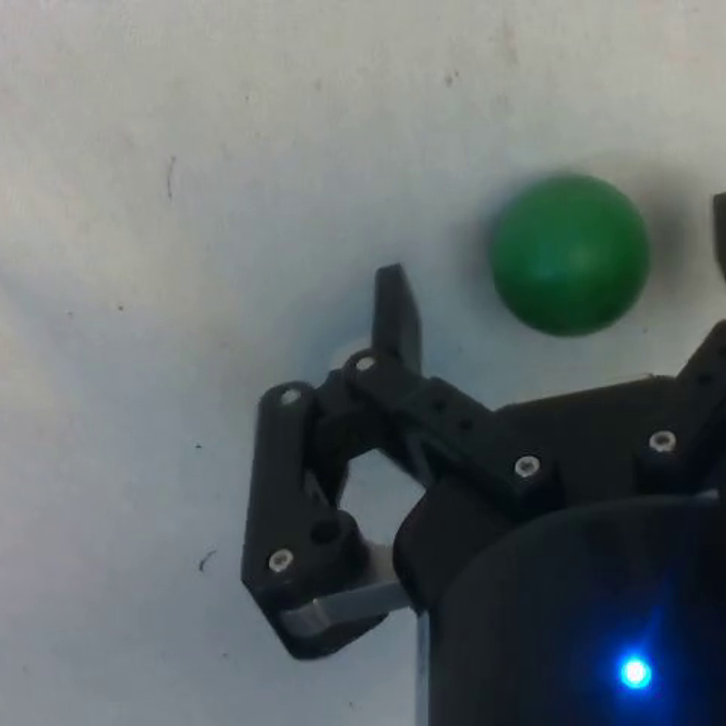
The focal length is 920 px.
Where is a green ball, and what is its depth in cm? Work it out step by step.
Pixel: (569, 248)
Endpoints: (498, 291), (642, 220)
Span in the image = √((642 - 498)² + (291 - 220)²) = 161 px
Physical span ≈ 4.2 cm
Depth = focal length × physical span / span in the image = 920 × 4.2 / 161 = 24.0 cm
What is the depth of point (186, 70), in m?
0.236
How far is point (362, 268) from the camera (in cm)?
27.8
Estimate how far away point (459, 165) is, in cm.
25.7
